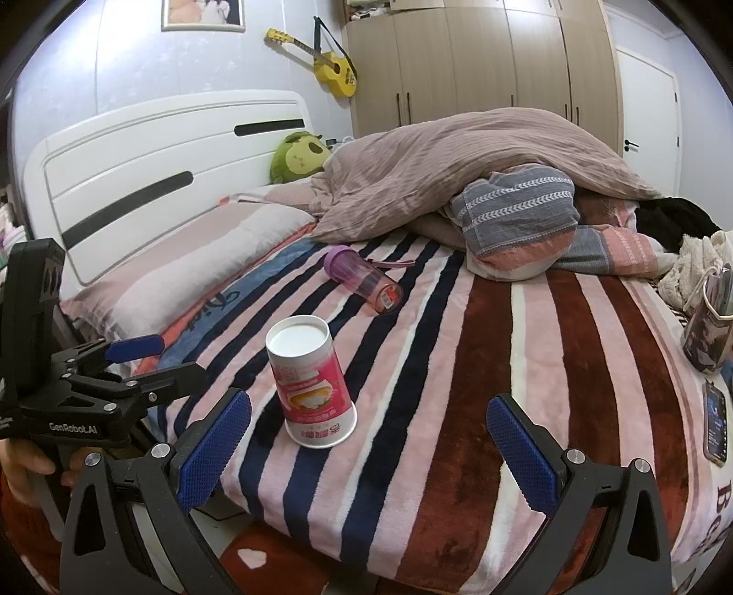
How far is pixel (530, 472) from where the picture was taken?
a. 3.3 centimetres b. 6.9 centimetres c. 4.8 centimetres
b
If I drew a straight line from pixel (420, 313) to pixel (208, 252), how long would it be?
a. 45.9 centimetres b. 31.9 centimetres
a
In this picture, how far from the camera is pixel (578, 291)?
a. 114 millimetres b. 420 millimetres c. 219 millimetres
b
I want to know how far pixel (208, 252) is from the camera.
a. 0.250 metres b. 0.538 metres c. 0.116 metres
b
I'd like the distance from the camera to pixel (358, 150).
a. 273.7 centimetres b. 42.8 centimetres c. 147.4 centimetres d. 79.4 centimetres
d
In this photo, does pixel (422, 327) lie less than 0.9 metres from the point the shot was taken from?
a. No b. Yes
b
